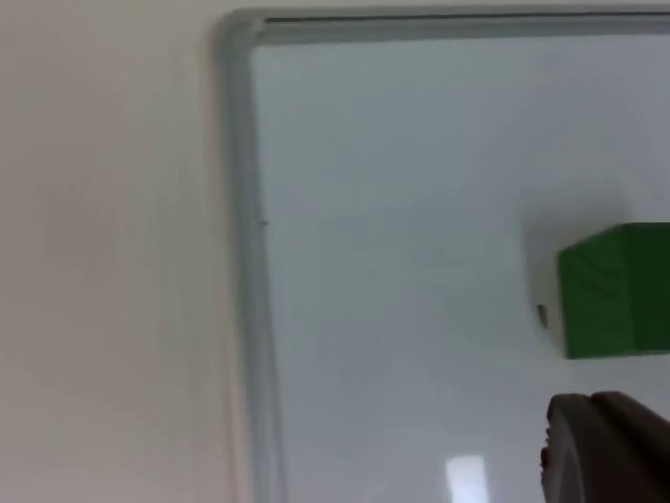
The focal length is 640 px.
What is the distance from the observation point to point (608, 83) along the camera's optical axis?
1.065 ft

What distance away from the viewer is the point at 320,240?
283 mm

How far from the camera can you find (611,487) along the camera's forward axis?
0.09m

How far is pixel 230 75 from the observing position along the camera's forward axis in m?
0.29

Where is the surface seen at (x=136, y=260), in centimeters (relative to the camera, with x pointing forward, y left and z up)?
(26.9, 8.5, 0.1)

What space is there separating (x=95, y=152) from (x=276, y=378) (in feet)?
0.41

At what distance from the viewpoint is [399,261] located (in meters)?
0.29

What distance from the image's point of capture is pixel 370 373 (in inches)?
10.78

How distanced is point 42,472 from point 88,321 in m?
0.06

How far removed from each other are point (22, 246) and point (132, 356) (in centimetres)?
6.3

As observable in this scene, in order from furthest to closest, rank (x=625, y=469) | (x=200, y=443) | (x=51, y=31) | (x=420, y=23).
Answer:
(x=420, y=23)
(x=51, y=31)
(x=200, y=443)
(x=625, y=469)

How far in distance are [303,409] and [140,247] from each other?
0.10 meters

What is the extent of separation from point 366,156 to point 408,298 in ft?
0.22

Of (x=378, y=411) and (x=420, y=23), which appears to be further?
(x=420, y=23)

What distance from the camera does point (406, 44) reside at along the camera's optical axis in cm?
31.1

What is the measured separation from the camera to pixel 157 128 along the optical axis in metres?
0.28

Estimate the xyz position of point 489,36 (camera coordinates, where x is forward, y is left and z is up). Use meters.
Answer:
(0.319, -0.074, 0.112)

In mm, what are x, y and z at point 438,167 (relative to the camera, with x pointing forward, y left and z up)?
(300, -46, 45)

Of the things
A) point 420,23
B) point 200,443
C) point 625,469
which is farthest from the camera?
point 420,23

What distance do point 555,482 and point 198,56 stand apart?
0.805 feet

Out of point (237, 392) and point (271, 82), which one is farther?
point (271, 82)

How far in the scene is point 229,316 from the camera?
270 millimetres

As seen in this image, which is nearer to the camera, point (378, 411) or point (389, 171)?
point (378, 411)
